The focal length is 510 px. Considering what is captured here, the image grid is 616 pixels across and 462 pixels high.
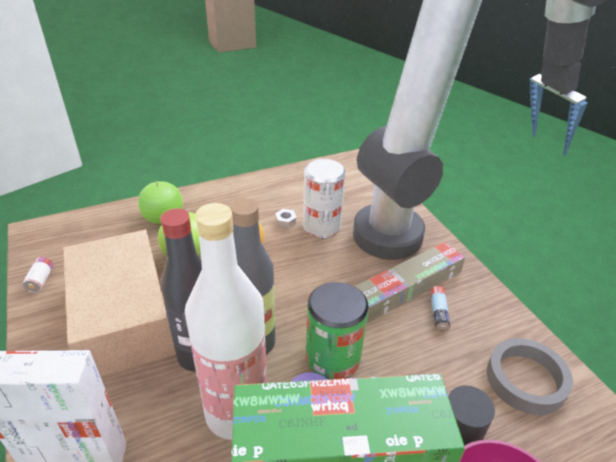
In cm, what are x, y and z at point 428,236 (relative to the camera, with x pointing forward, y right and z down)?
(88.2, 20.9, 0.9)

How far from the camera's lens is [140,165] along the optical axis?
2.31m

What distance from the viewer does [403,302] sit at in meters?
0.75

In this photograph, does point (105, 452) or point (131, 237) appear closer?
point (105, 452)

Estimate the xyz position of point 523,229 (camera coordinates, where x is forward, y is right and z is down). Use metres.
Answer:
(2.027, 0.857, -0.005)

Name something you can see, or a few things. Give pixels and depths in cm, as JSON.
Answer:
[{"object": "box", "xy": [410, 279], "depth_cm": 75.0}, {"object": "can", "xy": [336, 329], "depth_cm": 58.7}]

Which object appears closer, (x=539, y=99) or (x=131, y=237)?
(x=131, y=237)

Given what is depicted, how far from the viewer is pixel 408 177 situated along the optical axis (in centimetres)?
73.1

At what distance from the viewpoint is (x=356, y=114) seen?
9.058 feet

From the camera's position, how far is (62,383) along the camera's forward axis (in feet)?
1.46

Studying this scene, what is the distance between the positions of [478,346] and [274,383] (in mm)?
397

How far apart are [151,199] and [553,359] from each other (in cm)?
64.4

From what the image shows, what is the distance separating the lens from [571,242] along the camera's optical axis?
1.97m

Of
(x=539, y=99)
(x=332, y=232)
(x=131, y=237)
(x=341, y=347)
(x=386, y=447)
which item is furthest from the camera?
(x=539, y=99)

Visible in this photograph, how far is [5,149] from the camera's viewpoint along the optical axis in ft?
6.67

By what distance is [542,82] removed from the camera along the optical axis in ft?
2.92

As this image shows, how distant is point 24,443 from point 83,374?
12.6 centimetres

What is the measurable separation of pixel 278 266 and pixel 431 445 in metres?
0.48
